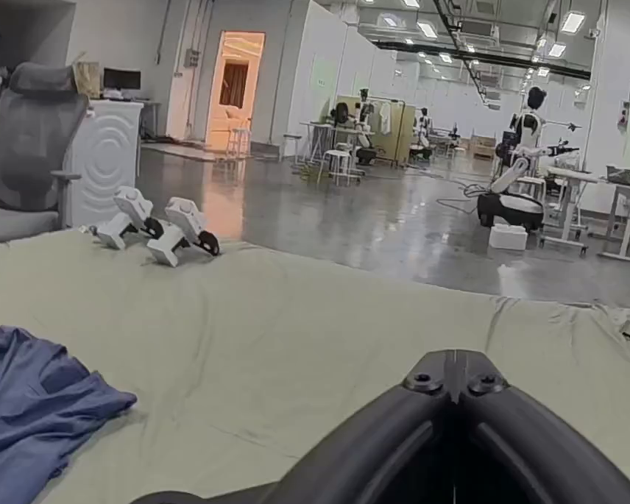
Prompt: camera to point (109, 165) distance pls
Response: ~2.752 m.

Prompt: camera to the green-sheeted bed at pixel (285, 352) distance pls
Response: ~0.813 m.

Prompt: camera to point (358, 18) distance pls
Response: ~7.399 m.

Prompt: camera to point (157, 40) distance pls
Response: ~7.206 m.

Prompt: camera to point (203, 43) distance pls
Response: ~7.538 m.

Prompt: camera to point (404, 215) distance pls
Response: ~4.416 m.

